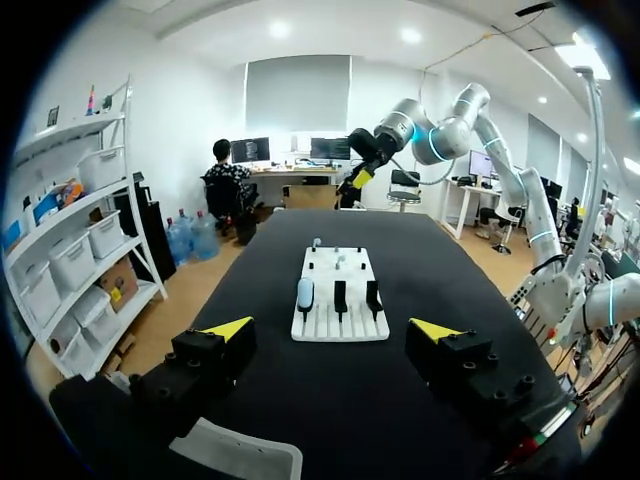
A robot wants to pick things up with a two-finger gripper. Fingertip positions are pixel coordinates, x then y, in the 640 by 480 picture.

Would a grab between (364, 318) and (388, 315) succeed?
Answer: Yes

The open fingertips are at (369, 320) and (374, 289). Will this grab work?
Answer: Yes

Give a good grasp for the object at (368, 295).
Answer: [[361, 312], [387, 311]]

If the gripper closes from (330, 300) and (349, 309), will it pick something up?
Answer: No

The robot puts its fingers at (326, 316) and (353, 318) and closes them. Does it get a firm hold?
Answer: Yes

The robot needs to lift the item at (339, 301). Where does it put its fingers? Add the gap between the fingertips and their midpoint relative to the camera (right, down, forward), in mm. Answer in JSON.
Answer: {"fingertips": [[328, 304], [351, 304]], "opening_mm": 41, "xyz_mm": [17, 106, 359]}

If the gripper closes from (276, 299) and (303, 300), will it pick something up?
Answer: No

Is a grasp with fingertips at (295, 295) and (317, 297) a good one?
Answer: Yes

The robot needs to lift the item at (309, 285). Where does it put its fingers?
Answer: [[292, 299], [318, 300]]

